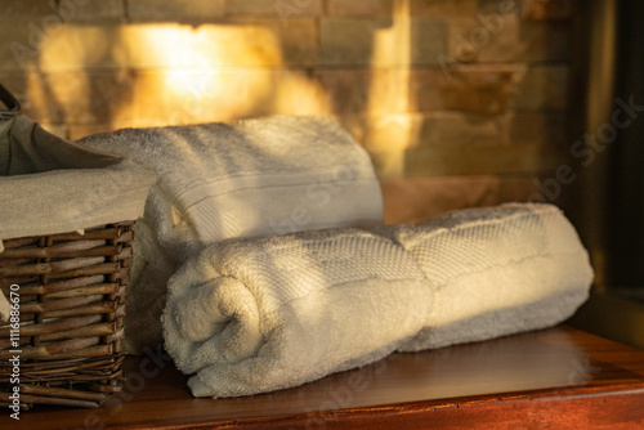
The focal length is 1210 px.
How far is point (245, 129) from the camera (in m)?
1.09
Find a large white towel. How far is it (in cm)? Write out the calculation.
Pixel: (369, 294)
Endpoints: (164, 332), (585, 255)
Size in the image = √((585 − 164)² + (332 − 255)²) = 428 px
Physical size ≈ 35.0 cm
Distance = focal length × physical size ÷ size in the image = 1210 × 35.0 ÷ 428 = 98.9 cm
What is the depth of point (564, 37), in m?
1.34
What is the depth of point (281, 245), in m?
0.98
